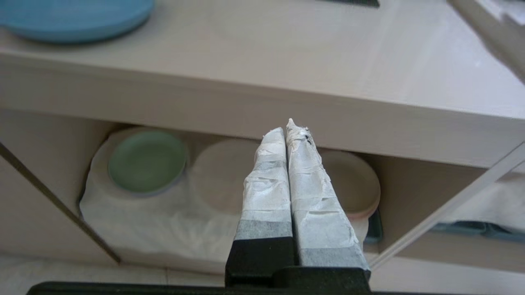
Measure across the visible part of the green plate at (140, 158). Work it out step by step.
Actual size ≈ 20.1 cm
Edges: (112, 149), (182, 173)
Apparent size = √((182 - 112)² + (173 - 149)²) = 74 px
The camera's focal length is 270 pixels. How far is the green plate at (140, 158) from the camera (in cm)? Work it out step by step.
Depth = focal length · actual size / apparent size = 270 · 20.1 / 74 = 73.3 cm
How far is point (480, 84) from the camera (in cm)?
34.3
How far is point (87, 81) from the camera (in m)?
0.316
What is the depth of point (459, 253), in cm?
73.3
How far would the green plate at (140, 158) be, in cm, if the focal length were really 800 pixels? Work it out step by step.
Depth = focal length · actual size / apparent size = 800 · 20.1 / 74 = 217.3 cm
